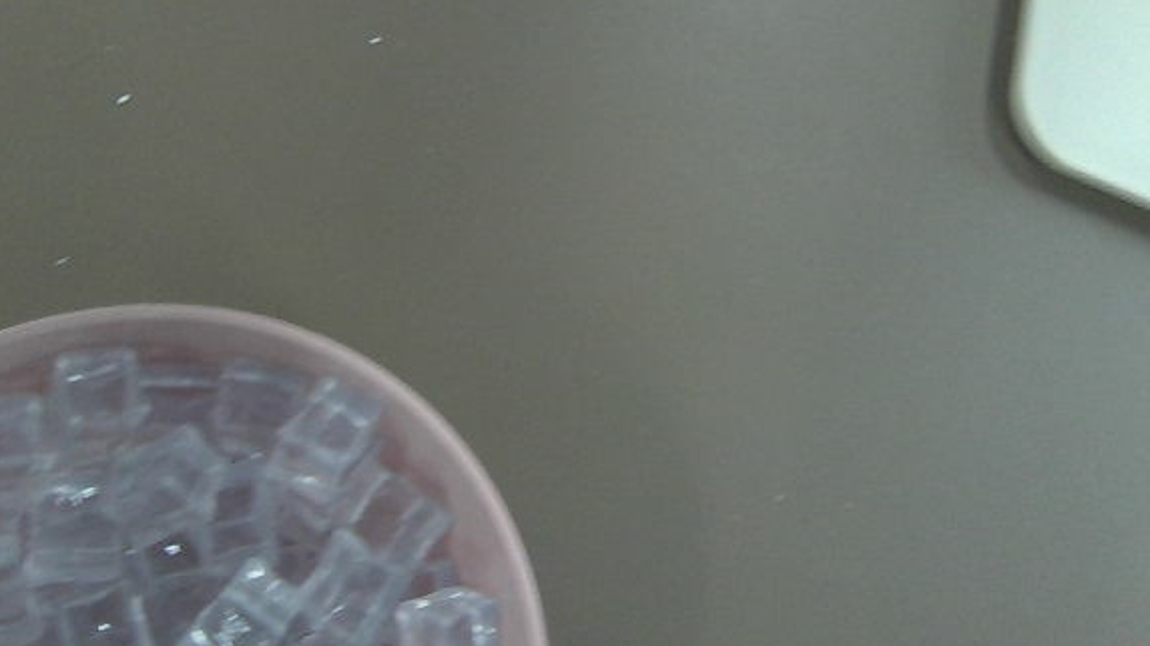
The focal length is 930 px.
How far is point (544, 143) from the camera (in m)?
0.38
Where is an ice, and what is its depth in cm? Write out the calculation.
Position in the image: (448, 630)
Opposite edges: (399, 644), (497, 640)
Size in pixels = sqrt((497 - 399)^2 + (644 - 640)^2) = 98 px
Real size ≈ 2.8 cm
Distance = focal length * real size / size in pixels = 930 * 2.8 / 98 = 26.6 cm
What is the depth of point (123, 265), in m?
0.32
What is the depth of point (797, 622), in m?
0.36
